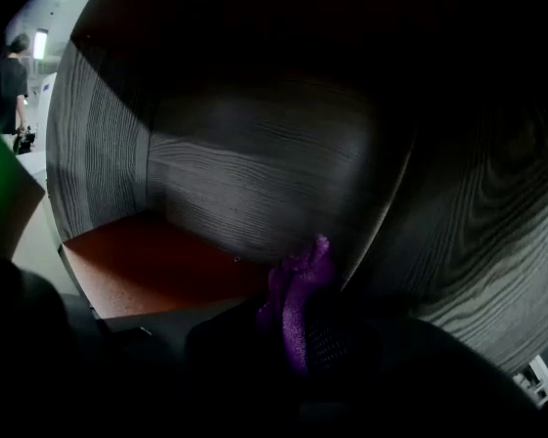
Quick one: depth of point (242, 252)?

approximately 17.1 cm

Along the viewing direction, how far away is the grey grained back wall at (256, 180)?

approximately 14.0 cm

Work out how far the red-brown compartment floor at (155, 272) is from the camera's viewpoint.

approximately 11.5 cm

